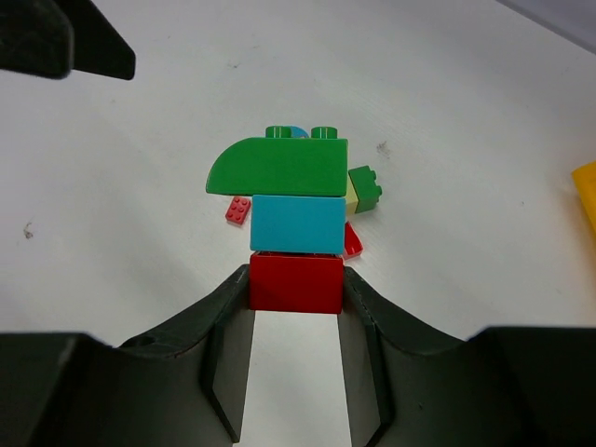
### If the photo is rotated 90 degrees clockwise, which ends up farther left: the green lego at pixel x=369, y=191 or the red lego at pixel x=289, y=281?
(A) the red lego (B) the green lego
A

### A rangefinder aimed at the green lego at pixel x=369, y=191 accidentally measured the red lego at pixel x=289, y=281 instead. Is the resulting reading for the green lego at pixel x=369, y=191 too low or too high?
(A) too high (B) too low
B

